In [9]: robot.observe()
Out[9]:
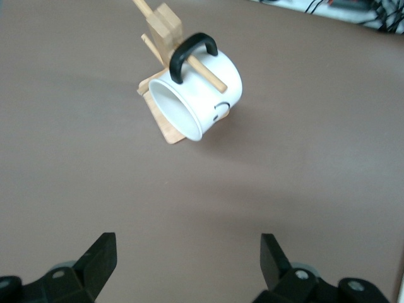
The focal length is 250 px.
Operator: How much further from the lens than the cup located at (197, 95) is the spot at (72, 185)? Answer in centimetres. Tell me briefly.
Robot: Estimated 29 centimetres.
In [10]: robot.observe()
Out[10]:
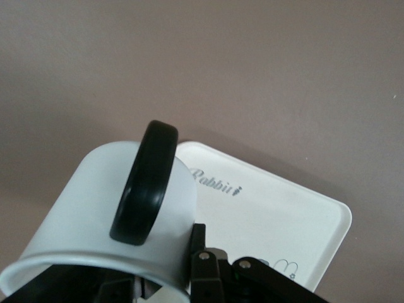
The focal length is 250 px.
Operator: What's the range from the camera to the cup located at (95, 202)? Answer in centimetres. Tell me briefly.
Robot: About 11 centimetres.
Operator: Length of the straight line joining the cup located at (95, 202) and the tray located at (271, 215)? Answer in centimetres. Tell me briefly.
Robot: Somewhere around 31 centimetres.
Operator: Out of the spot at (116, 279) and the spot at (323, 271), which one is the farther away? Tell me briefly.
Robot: The spot at (323, 271).
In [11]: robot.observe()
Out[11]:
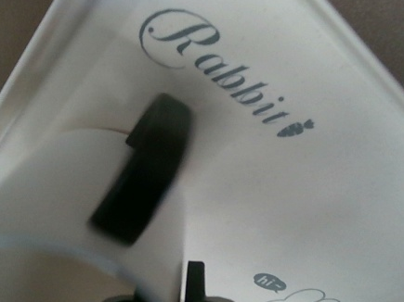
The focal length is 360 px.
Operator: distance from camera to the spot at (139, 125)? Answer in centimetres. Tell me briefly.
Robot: Estimated at 16 centimetres.
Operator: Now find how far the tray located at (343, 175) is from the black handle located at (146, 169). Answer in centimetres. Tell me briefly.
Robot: Close to 11 centimetres.
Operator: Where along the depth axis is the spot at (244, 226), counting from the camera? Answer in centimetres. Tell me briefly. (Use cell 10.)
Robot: Depth: 36 centimetres.
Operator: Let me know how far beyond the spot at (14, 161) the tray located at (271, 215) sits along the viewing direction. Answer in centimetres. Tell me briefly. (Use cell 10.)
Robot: I'd say 7 centimetres.
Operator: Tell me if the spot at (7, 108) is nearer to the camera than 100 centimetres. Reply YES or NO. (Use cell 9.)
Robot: YES
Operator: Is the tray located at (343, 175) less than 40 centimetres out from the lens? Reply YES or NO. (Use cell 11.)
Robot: YES
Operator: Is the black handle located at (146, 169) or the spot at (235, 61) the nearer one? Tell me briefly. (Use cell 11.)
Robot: The closer one is the black handle located at (146, 169).
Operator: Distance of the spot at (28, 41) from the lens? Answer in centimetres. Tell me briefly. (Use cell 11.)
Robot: Estimated at 15 centimetres.
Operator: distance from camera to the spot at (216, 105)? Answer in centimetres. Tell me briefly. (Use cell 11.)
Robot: Roughly 16 centimetres from the viewpoint.
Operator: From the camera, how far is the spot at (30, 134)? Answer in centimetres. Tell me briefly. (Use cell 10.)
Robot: The spot at (30, 134) sits about 30 centimetres away.
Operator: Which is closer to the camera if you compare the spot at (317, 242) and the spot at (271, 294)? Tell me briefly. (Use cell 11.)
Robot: The closer one is the spot at (317, 242).
